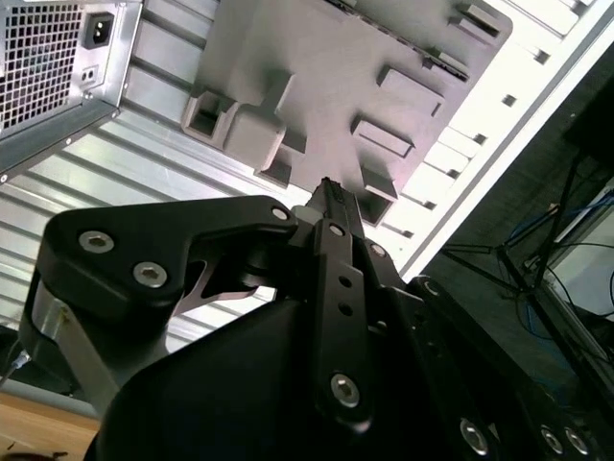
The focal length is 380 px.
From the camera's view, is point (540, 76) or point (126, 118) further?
point (126, 118)

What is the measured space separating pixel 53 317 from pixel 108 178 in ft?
1.146

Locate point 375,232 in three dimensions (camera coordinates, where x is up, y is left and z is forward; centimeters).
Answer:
(-0.6, -7.5, 41.1)

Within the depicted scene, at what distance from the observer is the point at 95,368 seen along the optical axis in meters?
0.069

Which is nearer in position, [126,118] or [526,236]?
[126,118]

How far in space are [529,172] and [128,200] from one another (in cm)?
121.3

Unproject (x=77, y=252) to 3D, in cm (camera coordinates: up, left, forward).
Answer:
(-0.5, 4.4, 7.2)

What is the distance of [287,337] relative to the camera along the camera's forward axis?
0.263ft

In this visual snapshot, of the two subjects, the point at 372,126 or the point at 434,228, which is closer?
the point at 372,126

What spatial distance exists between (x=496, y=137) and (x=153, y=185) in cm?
33.7

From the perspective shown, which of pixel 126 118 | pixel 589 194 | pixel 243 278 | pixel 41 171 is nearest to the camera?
pixel 243 278

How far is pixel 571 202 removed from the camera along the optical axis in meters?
1.202

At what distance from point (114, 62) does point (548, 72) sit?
0.367 m

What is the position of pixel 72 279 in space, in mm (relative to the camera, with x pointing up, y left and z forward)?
(-10, 44, 71)

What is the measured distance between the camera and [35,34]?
0.217 m

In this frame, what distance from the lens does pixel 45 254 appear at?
0.239 feet

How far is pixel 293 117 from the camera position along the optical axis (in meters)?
0.341

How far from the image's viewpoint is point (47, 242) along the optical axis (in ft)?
0.237

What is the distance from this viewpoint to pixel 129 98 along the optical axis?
34.4 cm

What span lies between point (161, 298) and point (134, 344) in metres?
0.011

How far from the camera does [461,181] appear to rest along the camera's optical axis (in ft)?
1.233

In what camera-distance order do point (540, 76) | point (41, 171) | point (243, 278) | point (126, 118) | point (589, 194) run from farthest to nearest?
point (589, 194) > point (41, 171) > point (126, 118) > point (540, 76) > point (243, 278)

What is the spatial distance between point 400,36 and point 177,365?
0.312 m
